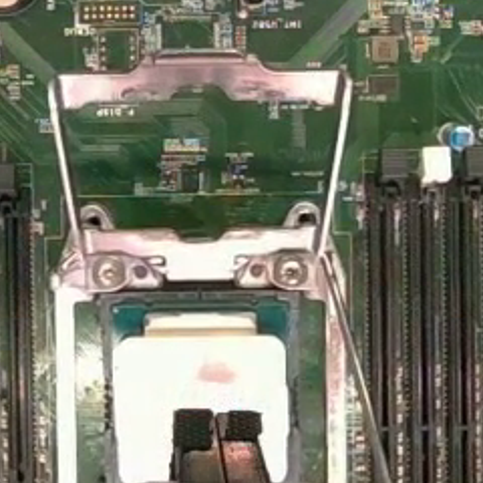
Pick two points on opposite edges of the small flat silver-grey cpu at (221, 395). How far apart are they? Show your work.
Real size ≈ 4.5 cm
Endpoints: (111, 401), (288, 392)
Size in pixels = √((288 - 111)² + (401 - 392)²) = 177 px
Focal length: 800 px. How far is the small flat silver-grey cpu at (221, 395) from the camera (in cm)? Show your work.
Depth = focal length · real size / size in pixels = 800 · 4.5 / 177 = 20.3 cm
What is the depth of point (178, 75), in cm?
15.9
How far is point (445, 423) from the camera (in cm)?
20.6
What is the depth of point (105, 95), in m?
0.161
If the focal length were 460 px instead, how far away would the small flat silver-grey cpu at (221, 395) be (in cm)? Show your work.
Depth = focal length · real size / size in pixels = 460 · 4.5 / 177 = 11.7 cm
